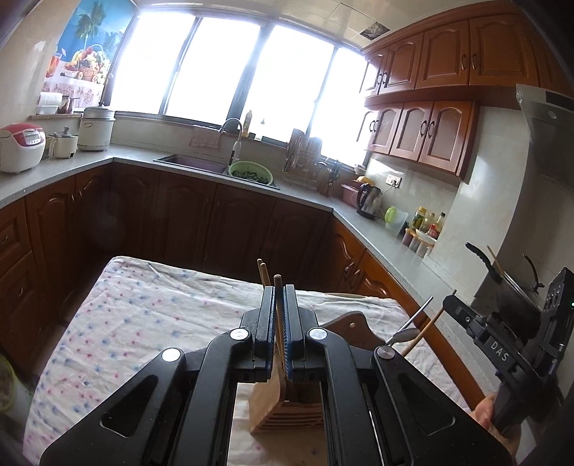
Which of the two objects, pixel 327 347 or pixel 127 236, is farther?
pixel 127 236

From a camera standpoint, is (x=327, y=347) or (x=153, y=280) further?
(x=153, y=280)

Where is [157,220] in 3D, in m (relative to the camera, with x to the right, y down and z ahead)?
(-0.738, -0.094, 1.235)

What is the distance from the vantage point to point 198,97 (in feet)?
5.203

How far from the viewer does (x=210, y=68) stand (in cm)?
148.3

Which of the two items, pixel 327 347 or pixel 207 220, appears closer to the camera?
pixel 327 347

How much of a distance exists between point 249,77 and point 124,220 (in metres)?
1.519

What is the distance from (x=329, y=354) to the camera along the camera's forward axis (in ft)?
0.208

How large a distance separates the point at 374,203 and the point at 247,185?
86.4cm

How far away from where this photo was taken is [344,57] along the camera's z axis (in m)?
1.548

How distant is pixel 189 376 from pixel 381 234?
124.5 cm

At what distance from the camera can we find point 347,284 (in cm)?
102.6

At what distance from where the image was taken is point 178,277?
1.400 feet

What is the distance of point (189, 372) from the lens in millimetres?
58

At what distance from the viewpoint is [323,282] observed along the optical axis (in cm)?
126.0

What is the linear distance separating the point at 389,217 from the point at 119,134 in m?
2.217

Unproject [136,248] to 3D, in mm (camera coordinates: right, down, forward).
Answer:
(-948, 90, 1290)
